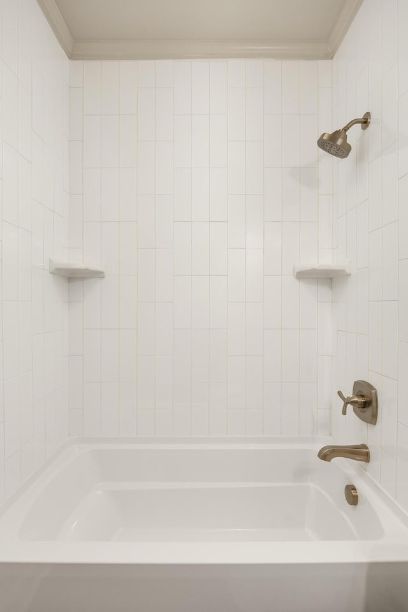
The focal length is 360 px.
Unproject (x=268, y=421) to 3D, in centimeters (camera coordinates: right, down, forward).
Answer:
(31, 56, 175)

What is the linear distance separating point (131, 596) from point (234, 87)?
1987mm

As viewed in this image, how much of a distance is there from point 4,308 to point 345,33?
179cm

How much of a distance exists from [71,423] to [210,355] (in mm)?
747

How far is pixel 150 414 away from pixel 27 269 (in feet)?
2.84

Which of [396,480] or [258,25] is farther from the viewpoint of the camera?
[258,25]

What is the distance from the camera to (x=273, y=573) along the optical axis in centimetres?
95

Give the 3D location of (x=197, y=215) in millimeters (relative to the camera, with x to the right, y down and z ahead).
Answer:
(-32, -434, 1743)

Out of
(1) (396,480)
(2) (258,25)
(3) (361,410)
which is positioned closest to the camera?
(1) (396,480)

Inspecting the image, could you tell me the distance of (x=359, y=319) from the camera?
1.45 m

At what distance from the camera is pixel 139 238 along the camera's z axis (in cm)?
174

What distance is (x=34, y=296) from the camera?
1386mm

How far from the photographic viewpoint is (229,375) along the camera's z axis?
5.74ft

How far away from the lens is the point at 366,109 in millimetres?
1384

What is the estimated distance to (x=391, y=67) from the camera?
1.20 m

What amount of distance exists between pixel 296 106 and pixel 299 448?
63.9 inches

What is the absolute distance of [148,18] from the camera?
1589 mm

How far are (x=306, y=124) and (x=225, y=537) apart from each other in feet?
6.29

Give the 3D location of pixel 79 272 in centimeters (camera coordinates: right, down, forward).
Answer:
(-57, -15, 166)

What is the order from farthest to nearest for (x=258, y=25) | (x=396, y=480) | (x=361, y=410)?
(x=258, y=25)
(x=361, y=410)
(x=396, y=480)

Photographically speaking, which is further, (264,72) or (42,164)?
(264,72)

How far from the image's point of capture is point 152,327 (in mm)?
1747

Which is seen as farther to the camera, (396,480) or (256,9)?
(256,9)
